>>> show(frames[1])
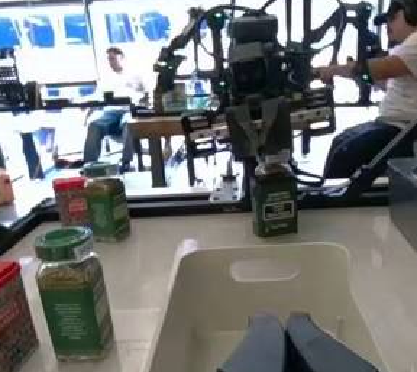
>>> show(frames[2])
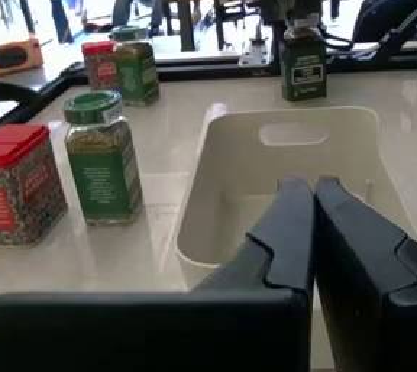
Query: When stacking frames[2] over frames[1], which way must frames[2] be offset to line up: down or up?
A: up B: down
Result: B
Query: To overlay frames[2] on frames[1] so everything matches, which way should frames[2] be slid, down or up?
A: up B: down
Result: B
